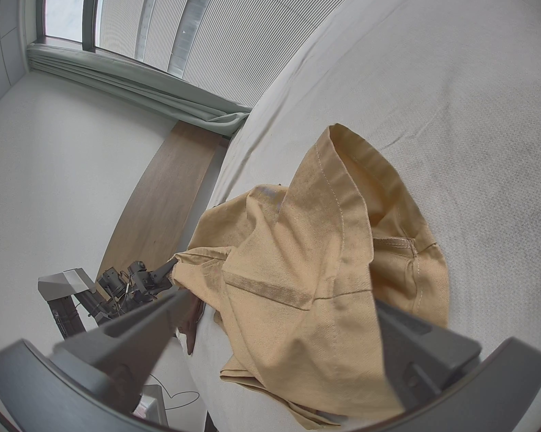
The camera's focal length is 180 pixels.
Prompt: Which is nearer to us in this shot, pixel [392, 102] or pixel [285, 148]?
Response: Pixel [392, 102]

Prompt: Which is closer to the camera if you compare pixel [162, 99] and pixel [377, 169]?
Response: Pixel [377, 169]

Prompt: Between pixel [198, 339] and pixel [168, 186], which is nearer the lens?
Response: Pixel [198, 339]

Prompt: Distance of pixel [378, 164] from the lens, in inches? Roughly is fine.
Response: Roughly 5 inches

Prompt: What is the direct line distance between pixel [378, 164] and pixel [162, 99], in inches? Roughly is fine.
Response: Roughly 58 inches

